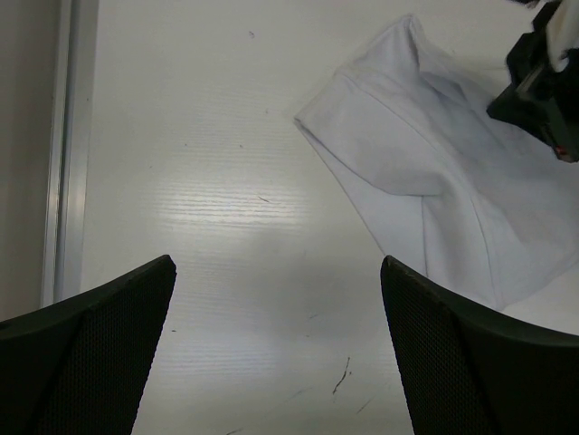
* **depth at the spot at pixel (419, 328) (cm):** 10.3
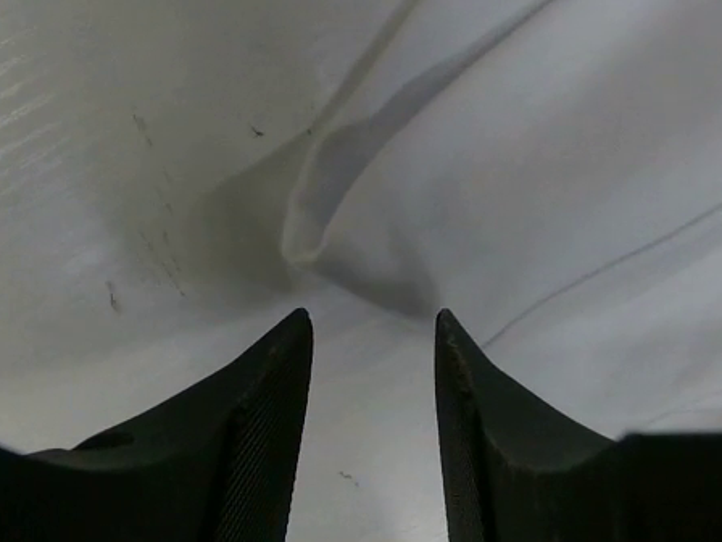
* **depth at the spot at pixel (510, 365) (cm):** 20.7
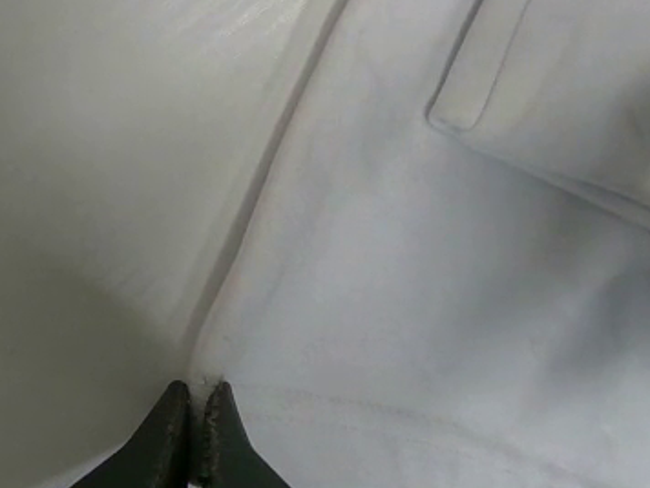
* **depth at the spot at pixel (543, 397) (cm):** 21.6
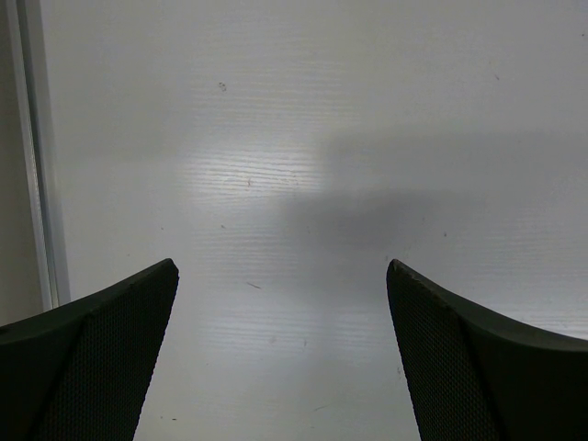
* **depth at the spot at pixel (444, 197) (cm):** 28.9
